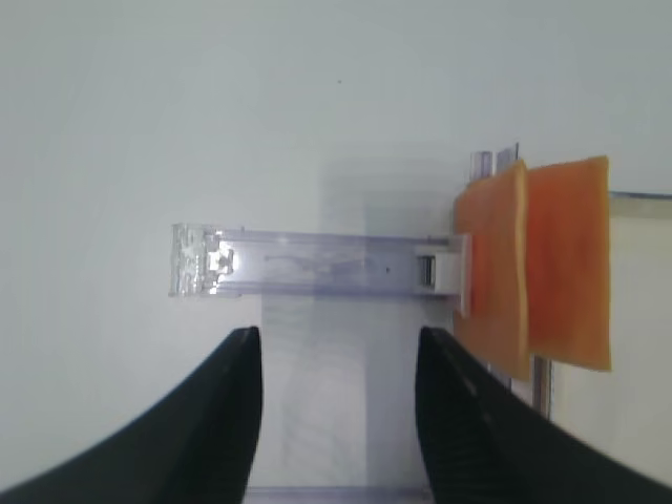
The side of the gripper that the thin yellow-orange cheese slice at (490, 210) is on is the right.
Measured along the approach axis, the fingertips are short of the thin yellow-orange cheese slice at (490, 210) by 11.1 centimetres.
